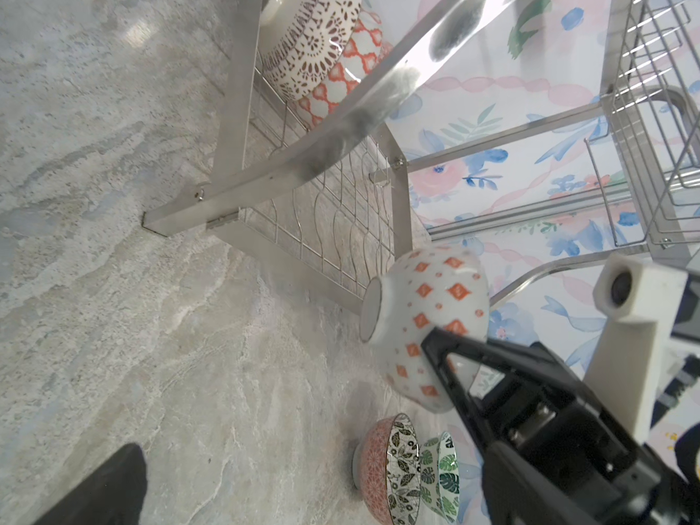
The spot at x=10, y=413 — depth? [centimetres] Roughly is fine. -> The spot at x=10, y=413 sits about 15 cm away.
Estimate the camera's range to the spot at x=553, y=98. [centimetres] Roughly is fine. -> Somewhere near 65 cm.
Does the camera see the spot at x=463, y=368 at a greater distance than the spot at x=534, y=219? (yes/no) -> No.
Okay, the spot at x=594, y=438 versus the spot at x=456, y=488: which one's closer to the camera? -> The spot at x=594, y=438 is nearer.
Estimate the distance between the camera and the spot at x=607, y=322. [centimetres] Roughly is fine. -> About 22 cm from the camera.
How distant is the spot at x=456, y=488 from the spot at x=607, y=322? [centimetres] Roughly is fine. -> It comes to 52 cm.
